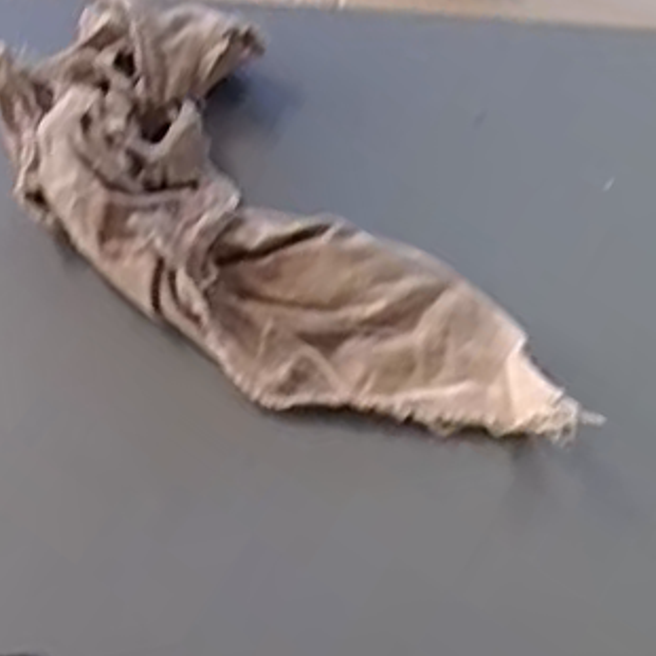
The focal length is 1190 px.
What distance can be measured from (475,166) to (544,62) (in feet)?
0.252

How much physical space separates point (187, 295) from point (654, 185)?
38.3 centimetres

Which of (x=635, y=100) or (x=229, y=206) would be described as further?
(x=635, y=100)

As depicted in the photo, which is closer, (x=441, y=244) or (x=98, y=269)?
(x=98, y=269)

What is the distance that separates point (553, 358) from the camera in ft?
2.600

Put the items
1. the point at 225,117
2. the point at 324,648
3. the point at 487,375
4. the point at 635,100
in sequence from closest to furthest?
the point at 324,648, the point at 487,375, the point at 225,117, the point at 635,100

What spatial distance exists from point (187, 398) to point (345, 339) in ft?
0.233

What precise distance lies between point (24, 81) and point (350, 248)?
0.561 ft

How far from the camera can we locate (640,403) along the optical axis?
792mm

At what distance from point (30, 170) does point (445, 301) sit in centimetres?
19.1

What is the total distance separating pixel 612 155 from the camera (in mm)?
754

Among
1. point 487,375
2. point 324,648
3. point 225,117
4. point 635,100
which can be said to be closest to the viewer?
point 324,648

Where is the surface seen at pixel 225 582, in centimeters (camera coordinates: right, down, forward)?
(-4.0, 9.9, 47.0)

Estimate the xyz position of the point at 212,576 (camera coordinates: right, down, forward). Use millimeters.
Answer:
(-45, 97, 473)

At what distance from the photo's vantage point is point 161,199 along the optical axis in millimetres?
514

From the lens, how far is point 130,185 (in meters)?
0.509

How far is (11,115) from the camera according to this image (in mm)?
531

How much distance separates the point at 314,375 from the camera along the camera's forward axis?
1.623 feet

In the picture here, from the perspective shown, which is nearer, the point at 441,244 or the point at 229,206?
the point at 229,206

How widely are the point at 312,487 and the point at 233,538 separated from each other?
0.037m

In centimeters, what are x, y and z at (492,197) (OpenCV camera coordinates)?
(10.5, -8.3, 76.3)

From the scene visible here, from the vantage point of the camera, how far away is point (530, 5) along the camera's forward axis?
68.0 cm

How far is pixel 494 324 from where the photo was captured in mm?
516
